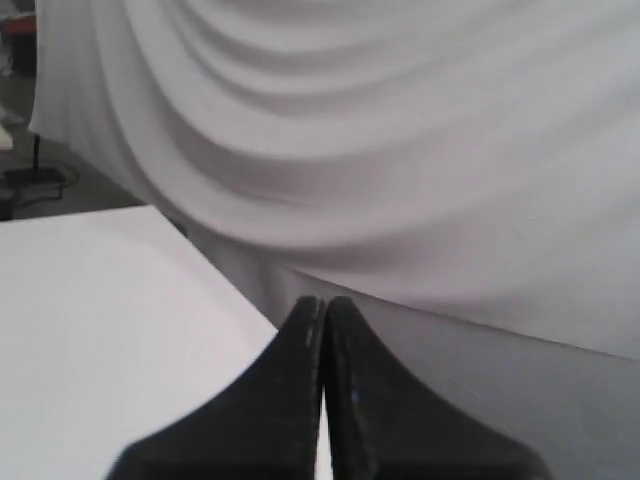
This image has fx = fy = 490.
Measured from the camera, the surface at x=35, y=422 is 60 centimeters away.
Seen from the camera, the surface at x=359, y=208 lies at a depth of 102 centimeters.
From the viewpoint of this photo, the surface at x=630, y=34 is 72 centimeters away.
The distance of the surface at x=194, y=72 from the surface at x=128, y=299 is about 60 centimeters.
The distance from the camera to the surface at x=523, y=219 is 86 centimeters.
The distance from the camera to the surface at x=244, y=28 is 106 centimeters.
Comparing how far the surface at x=194, y=72 and the surface at x=128, y=299 are from the camera, the farther is the surface at x=194, y=72.
